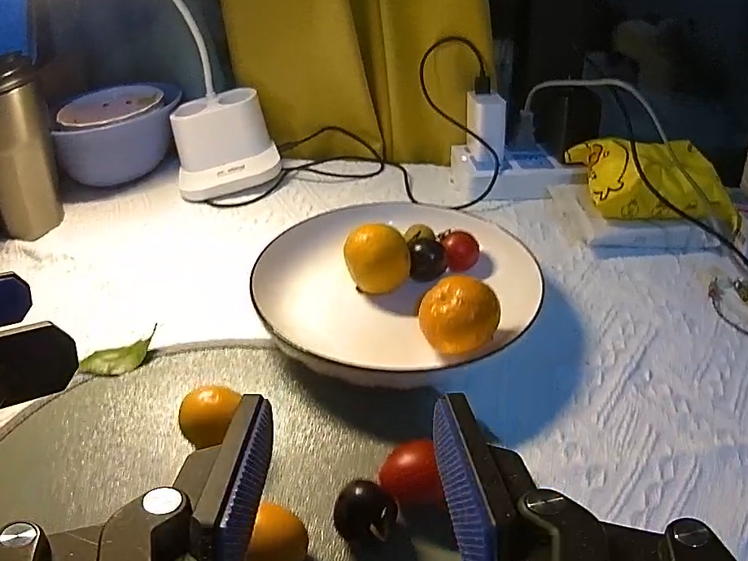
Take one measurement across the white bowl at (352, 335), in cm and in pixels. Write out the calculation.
Actual size ≈ 17.2 cm
Edges: (251, 295), (542, 295)
Size in pixels = 542 − 251 = 291 px
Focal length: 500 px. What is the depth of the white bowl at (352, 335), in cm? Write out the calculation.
Depth = focal length × actual size ÷ size in pixels = 500 × 17.2 ÷ 291 = 29.6 cm
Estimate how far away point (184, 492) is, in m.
0.081
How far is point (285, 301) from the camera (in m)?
0.311
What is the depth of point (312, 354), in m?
0.242
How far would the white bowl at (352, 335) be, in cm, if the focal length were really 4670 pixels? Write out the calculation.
Depth = focal length × actual size ÷ size in pixels = 4670 × 17.2 ÷ 291 = 276.0 cm
